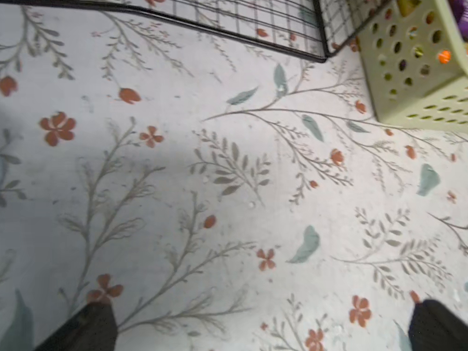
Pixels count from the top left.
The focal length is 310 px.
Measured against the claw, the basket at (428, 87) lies right.
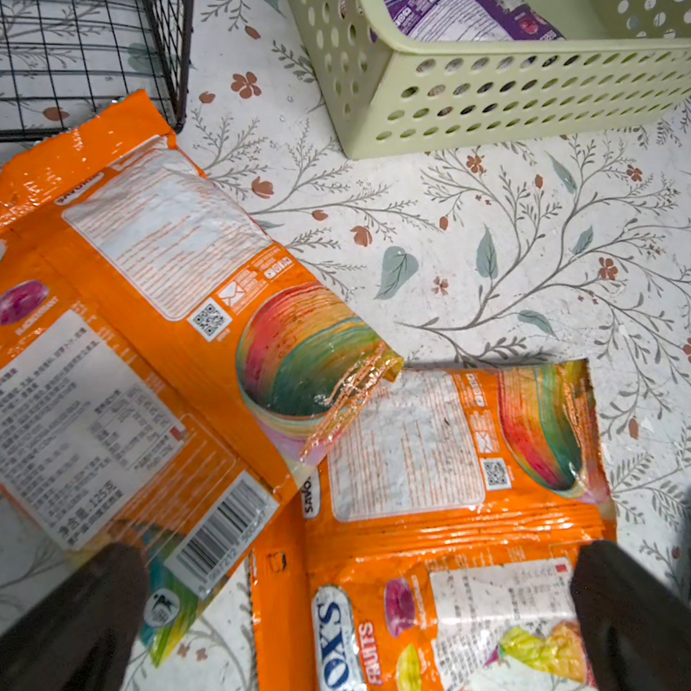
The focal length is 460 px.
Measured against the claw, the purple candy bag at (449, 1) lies right.
